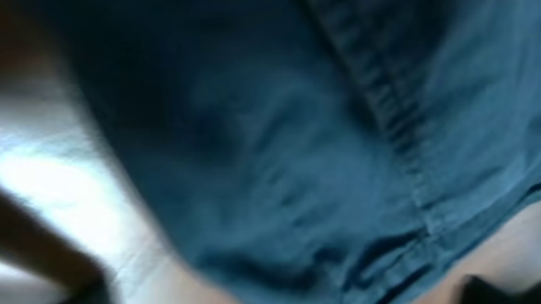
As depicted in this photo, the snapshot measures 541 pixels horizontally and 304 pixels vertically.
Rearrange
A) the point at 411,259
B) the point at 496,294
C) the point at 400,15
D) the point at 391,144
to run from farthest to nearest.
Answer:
the point at 411,259
the point at 391,144
the point at 400,15
the point at 496,294

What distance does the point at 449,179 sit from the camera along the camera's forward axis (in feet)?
0.505

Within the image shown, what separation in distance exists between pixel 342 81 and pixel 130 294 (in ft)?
0.239

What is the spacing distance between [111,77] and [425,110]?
3.56 inches

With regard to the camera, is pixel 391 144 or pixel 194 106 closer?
pixel 194 106

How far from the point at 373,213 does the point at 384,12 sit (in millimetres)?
69

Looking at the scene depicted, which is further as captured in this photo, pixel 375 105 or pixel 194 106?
pixel 375 105

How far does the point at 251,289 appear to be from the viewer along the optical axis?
125 mm

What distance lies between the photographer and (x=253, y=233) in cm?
11.1

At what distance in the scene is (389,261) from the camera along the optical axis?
0.537 ft

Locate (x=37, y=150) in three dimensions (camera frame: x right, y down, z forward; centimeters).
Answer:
(-3.9, 0.0, 7.1)

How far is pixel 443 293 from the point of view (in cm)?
22.9

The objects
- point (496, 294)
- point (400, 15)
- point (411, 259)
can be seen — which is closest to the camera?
point (496, 294)

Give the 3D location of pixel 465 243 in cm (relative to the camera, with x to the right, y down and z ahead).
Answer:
(9.5, 4.4, 19.7)

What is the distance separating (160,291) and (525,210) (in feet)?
0.671

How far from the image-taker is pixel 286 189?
0.358 ft

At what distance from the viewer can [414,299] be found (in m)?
0.203

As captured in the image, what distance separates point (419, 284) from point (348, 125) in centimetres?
11.8

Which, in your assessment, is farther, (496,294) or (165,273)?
(165,273)

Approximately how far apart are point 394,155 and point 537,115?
3.24 inches

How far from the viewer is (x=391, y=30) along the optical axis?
9.9cm

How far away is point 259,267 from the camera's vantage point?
121 mm

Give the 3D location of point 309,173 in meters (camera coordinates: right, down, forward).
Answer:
(0.010, 0.006, 0.110)
